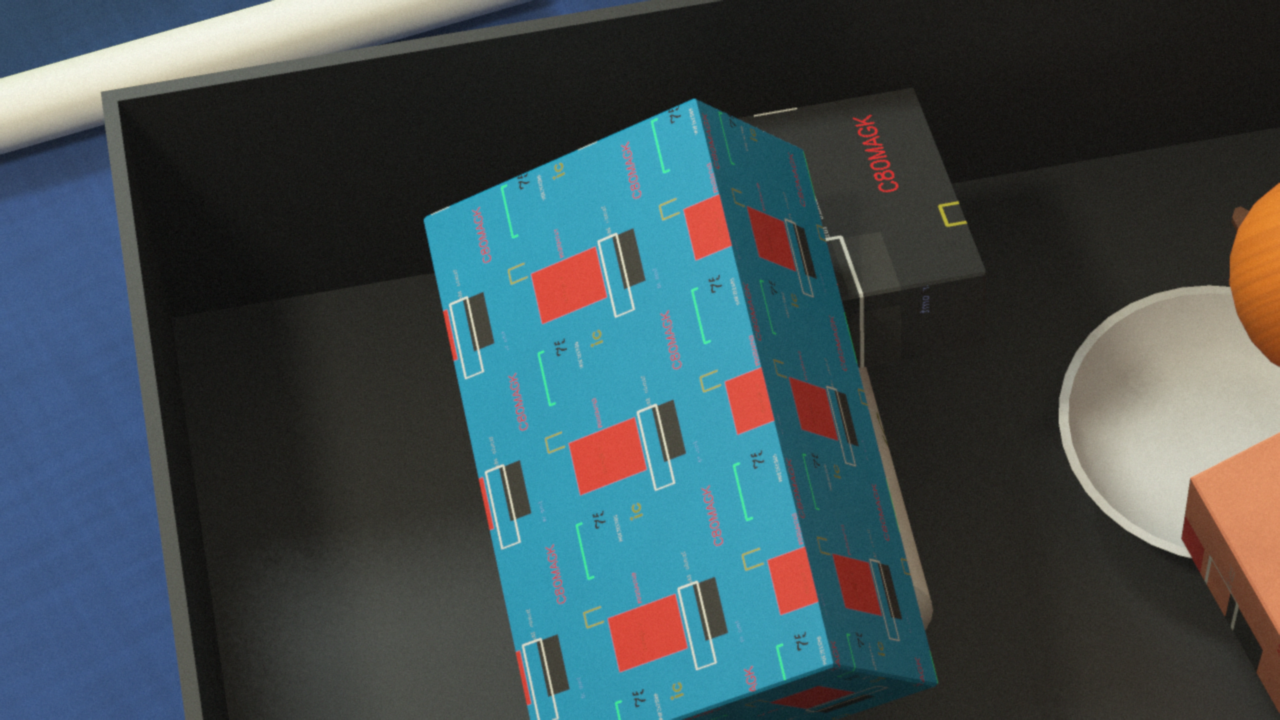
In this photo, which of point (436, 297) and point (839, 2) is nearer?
point (839, 2)

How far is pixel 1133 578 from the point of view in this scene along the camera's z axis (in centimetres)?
103.2

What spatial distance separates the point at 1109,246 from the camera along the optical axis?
110.0 centimetres

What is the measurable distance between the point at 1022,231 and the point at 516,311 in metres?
0.238

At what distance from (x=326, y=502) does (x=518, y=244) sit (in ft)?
0.509

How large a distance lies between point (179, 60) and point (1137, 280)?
12.97 inches

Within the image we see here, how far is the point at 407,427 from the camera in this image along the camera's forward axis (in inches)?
42.02

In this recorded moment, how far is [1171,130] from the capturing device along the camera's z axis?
1.115 meters

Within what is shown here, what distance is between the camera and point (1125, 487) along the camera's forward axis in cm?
104.3

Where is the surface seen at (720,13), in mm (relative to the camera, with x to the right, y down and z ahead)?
(25, -106, 1016)

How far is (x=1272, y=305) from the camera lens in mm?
936

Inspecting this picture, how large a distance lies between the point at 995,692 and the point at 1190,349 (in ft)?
0.451

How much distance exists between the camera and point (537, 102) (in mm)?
1035

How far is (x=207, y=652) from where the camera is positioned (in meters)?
0.959

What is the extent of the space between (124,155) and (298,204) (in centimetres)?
8.5

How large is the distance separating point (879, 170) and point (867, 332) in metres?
0.056

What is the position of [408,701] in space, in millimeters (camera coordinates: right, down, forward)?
(-71, 104, 1014)

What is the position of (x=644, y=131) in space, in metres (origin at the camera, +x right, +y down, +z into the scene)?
(0.001, -0.063, 0.920)

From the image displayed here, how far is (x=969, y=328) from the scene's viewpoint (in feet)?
3.237
